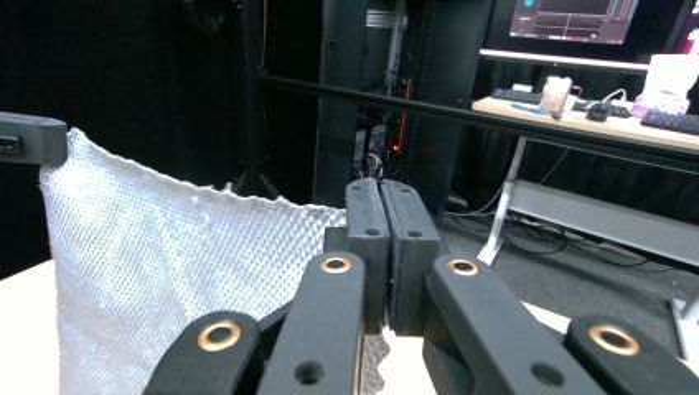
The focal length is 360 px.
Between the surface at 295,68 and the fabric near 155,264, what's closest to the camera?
the fabric near 155,264
